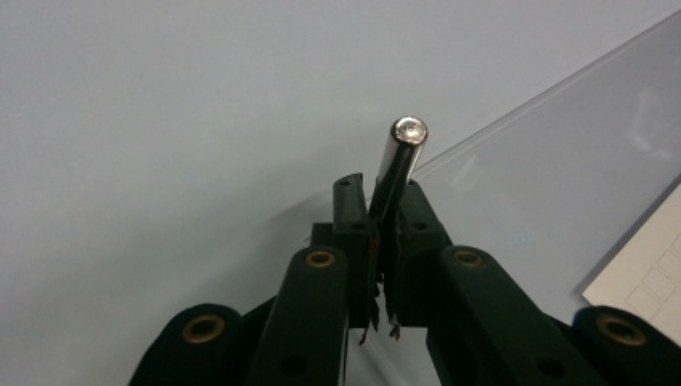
depth of the spot at pixel (481, 60)
Report lengths in centimeters. Answer in a sentence.
Answer: Seen from the camera, the spot at pixel (481, 60) lies at a depth of 16.5 cm.
Give me the depth of the spot at pixel (373, 211). Report lengths in centimeters. Answer in a sentence.
Answer: Relative to the camera, the spot at pixel (373, 211) sits at a depth of 8.8 cm.
What's the distance from my viewpoint to the spot at pixel (110, 251)? Report lengths in centimeters. Answer in a sentence.
Answer: The picture puts the spot at pixel (110, 251) at a depth of 11.3 cm.
How much extra distance from the camera does the spot at pixel (198, 137) have compared with the spot at pixel (522, 298)? Report lengths in centimeters. Answer in a sentence.
Answer: The spot at pixel (198, 137) is farther from the camera than the spot at pixel (522, 298) by 7.3 cm.
Let me know the depth of the spot at pixel (48, 156). Report lengths in centimeters. Answer in a sentence.
Answer: Measured from the camera, the spot at pixel (48, 156) is 12.7 cm away.
Tell me how far into the scene the spot at pixel (513, 150) sits, measured from the camera. Report lengths in centimeters. Answer in a sentence.
Answer: The range from the camera to the spot at pixel (513, 150) is 14.1 cm.
